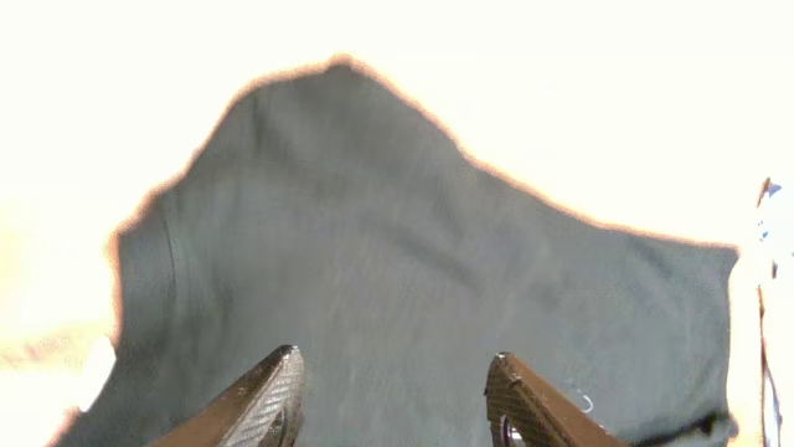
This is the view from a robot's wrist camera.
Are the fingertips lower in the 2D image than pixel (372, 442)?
no

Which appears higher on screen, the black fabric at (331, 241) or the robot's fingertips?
the black fabric at (331, 241)

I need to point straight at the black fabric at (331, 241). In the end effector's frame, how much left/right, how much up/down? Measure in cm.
left 4.0 centimeters, down 4.4 centimeters

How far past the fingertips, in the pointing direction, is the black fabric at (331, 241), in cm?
roughly 14.3 centimeters

